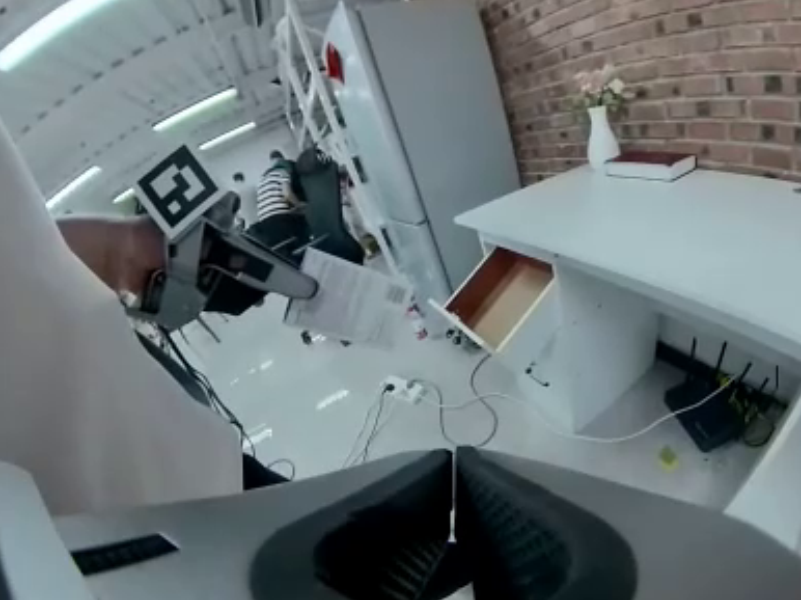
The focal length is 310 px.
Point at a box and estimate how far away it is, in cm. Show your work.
Position in the image: (353, 300)
Opposite edges: (336, 337), (361, 266)
Size in pixels = sqrt((361 - 336)^2 + (337 - 266)^2) = 75 px
Actual size: about 8.5 cm
Depth = focal length * actual size / size in pixels = 310 * 8.5 / 75 = 35.1 cm
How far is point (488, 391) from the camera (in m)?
1.386
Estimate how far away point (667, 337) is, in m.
1.090
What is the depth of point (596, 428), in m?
1.039
